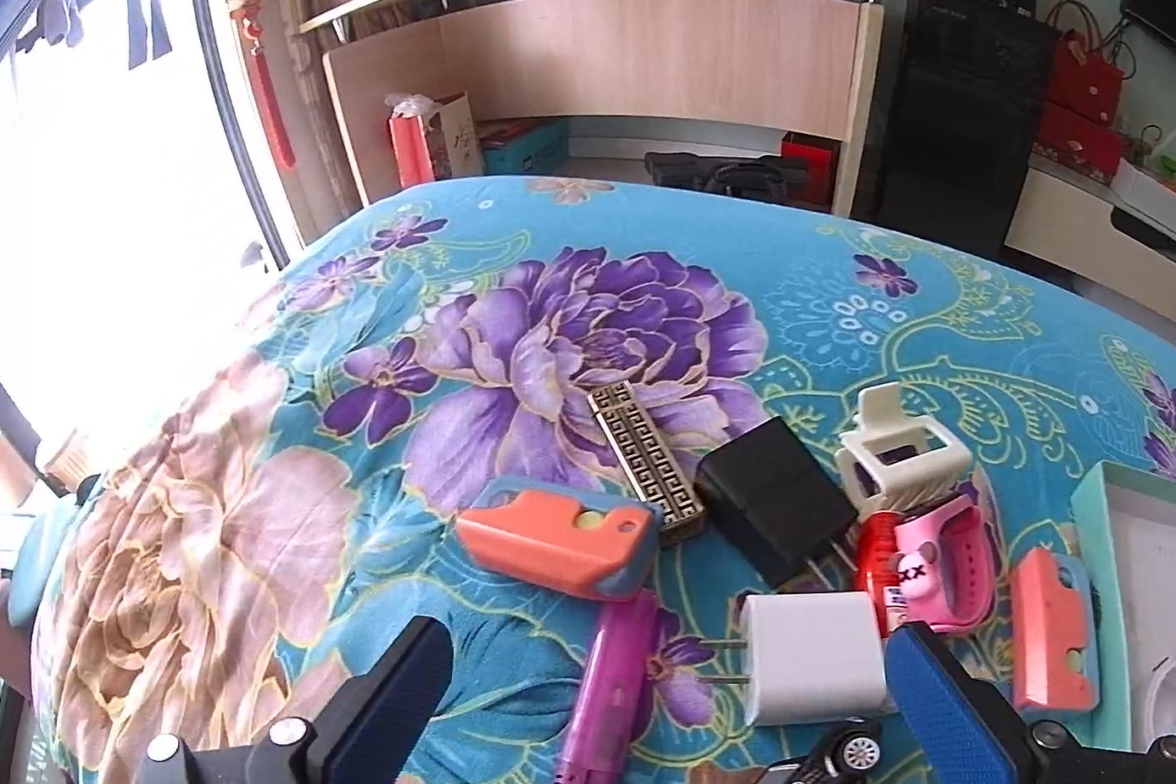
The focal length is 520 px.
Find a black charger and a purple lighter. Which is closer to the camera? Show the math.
Black charger: at (766, 492), depth ≈ 18.3 cm
Purple lighter: at (592, 760), depth ≈ 13.8 cm
Depths: 13.8 < 18.3
Answer: purple lighter
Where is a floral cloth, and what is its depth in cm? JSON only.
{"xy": [248, 565], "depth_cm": 18.2}
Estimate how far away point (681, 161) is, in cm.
110.3
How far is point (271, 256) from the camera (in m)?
1.144
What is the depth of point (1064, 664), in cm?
14.2
